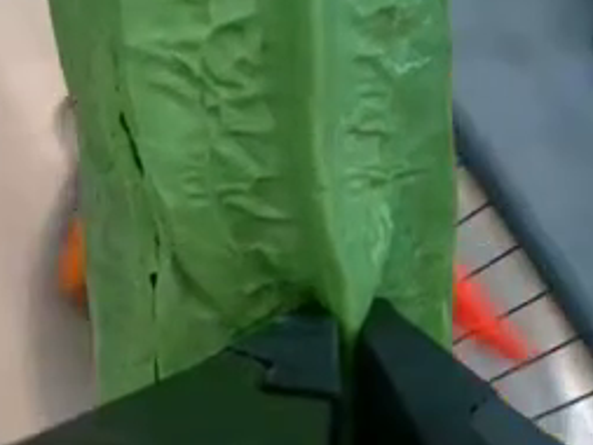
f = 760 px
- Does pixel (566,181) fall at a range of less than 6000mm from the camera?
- yes
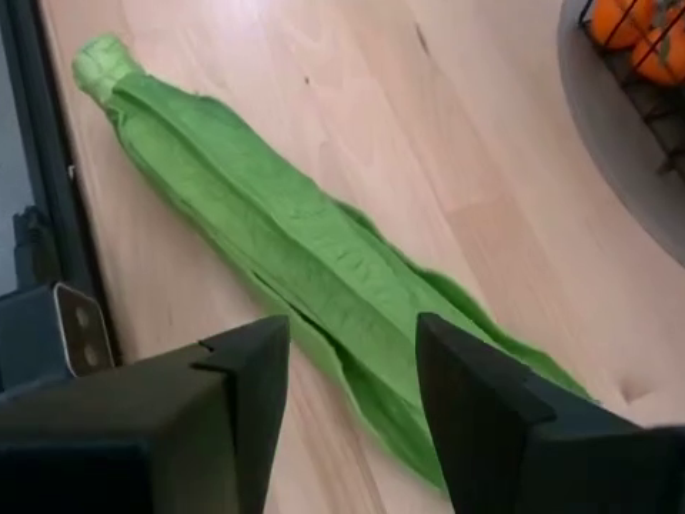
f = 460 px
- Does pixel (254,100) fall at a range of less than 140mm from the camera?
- no
